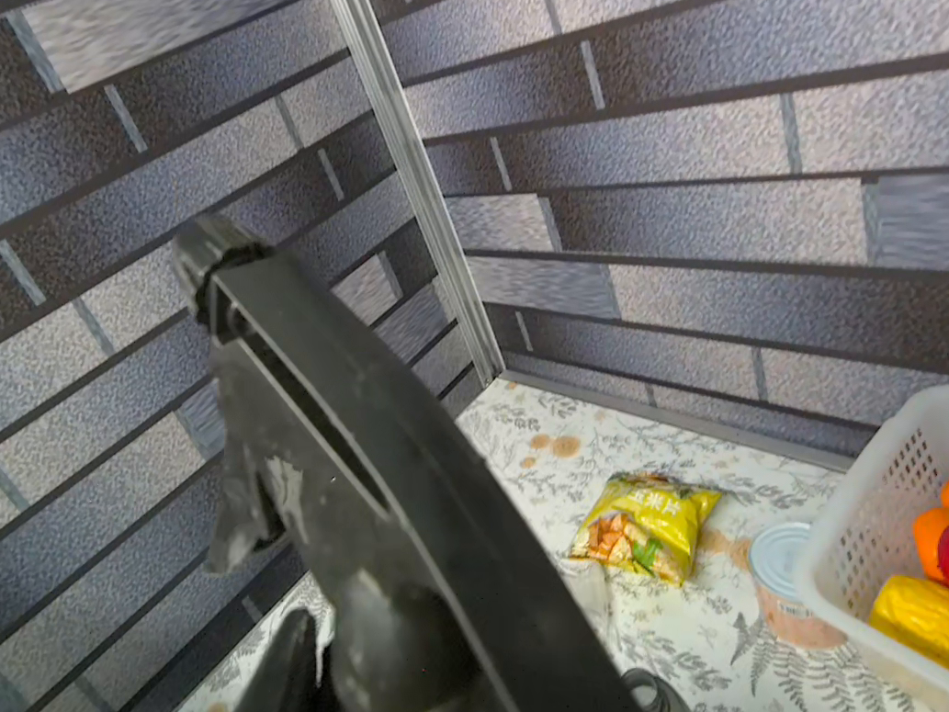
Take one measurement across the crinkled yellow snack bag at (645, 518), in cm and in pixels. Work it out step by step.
Physical span ~ 10.0 cm
Opposite edges: (632, 570), (658, 475)
Span in the image = sqrt((658 - 632)**2 + (570 - 475)**2) = 98 px
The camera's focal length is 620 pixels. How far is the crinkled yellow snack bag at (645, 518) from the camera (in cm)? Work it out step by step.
Depth = focal length * physical span / span in the image = 620 * 10.0 / 98 = 63.3 cm
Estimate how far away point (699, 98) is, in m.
0.603
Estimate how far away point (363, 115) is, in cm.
89.0
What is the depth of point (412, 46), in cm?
83.2
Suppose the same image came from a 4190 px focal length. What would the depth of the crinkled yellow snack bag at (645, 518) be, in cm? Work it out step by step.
Depth = focal length * physical span / span in the image = 4190 * 10.0 / 98 = 427.6 cm
